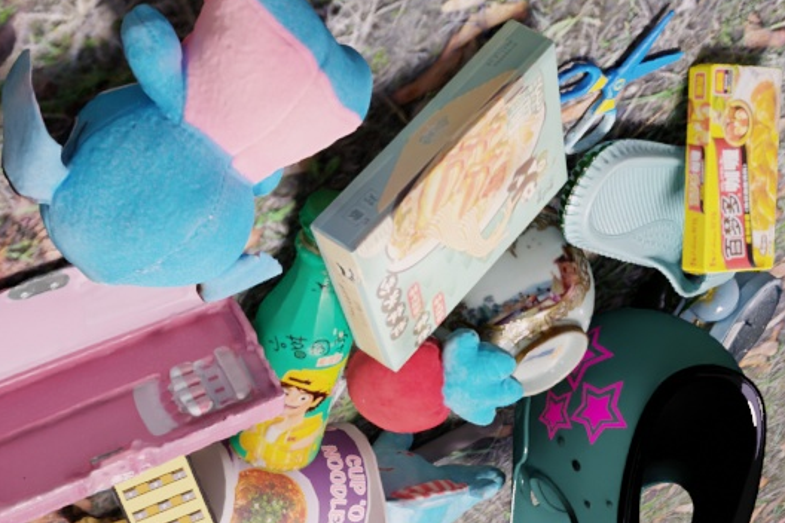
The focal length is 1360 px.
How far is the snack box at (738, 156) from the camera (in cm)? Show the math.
Opposite edges: (735, 64), (728, 271)
True size across the view ≈ 15.5 cm
Size in the image = sqrt((735 - 728)^2 + (271 - 64)^2) = 207 px
Distance from the camera = focal length * true size / size in the image = 1360 * 15.5 / 207 = 101.8 cm
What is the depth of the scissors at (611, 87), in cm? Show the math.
Opposite edges: (669, 8), (568, 155)
True size across the view ≈ 12.5 cm
Size in the image = sqrt((669 - 568)^2 + (155 - 8)^2) = 178 px
Distance from the camera = focal length * true size / size in the image = 1360 * 12.5 / 178 = 95.5 cm
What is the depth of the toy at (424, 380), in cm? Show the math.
Opposite edges: (351, 399), (516, 363)
True size across the view ≈ 12.3 cm
Size in the image = sqrt((516 - 351)^2 + (399 - 363)^2) = 169 px
Distance from the camera = focal length * true size / size in the image = 1360 * 12.3 / 169 = 99.0 cm
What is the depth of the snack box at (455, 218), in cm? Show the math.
Opposite edges: (557, 63), (337, 300)
True size across the view ≈ 20.8 cm
Size in the image = sqrt((557 - 337)^2 + (300 - 63)^2) = 323 px
Distance from the camera = focal length * true size / size in the image = 1360 * 20.8 / 323 = 87.6 cm
